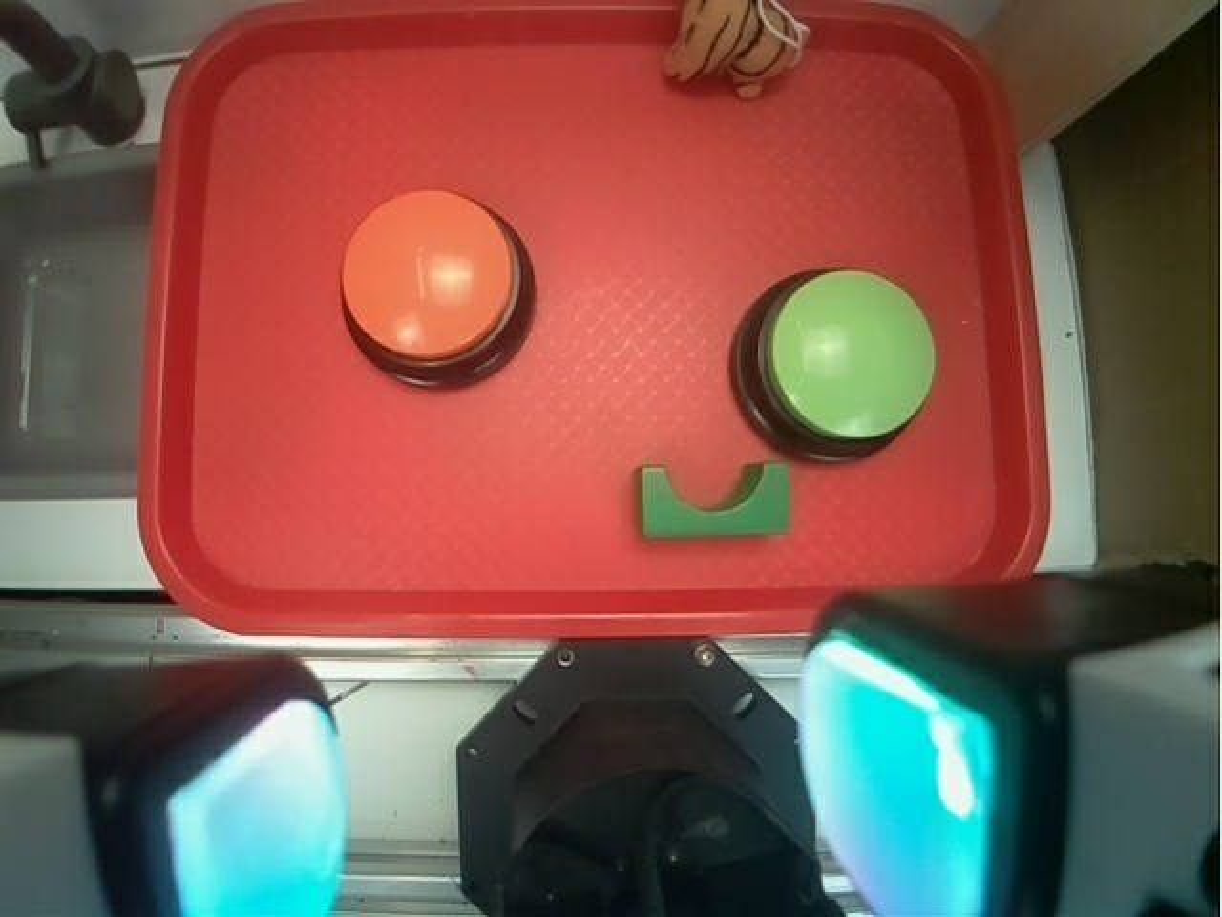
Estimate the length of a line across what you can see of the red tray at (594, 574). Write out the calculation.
Actual span: about 40.7 cm
Opposite edges: (149, 319), (1033, 319)
Apparent span = 1033 - 149 = 884 px
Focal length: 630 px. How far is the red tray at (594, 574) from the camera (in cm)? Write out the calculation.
Distance = focal length * actual span / apparent span = 630 * 40.7 / 884 = 29.0 cm
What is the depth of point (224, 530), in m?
0.28
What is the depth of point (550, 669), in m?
0.26
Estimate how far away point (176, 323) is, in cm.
27.9
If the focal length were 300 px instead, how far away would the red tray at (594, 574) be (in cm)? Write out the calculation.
Distance = focal length * actual span / apparent span = 300 * 40.7 / 884 = 13.8 cm
